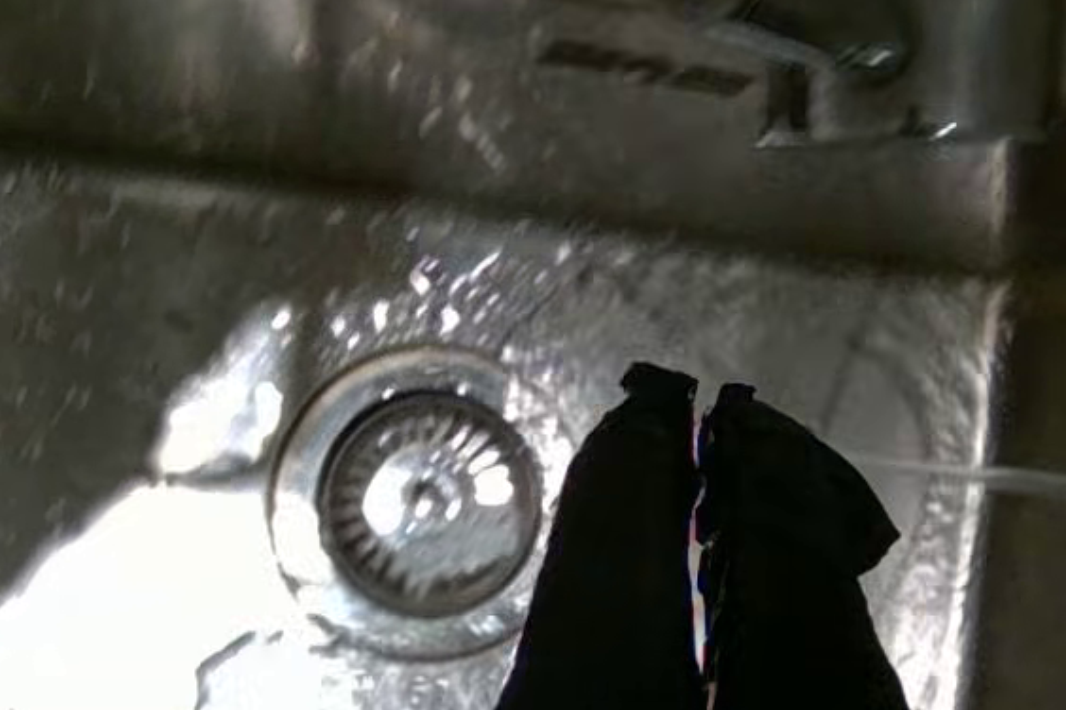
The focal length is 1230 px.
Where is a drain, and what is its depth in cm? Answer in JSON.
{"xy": [424, 456], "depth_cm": 42.6}
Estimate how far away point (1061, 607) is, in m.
0.438
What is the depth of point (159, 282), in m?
0.386
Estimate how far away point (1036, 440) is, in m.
0.452
